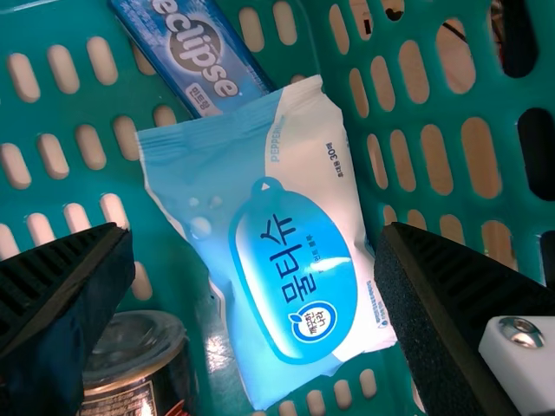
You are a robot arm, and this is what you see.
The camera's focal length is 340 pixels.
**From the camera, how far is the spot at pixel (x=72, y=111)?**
6.3in

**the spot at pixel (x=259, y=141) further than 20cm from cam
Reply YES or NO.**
NO

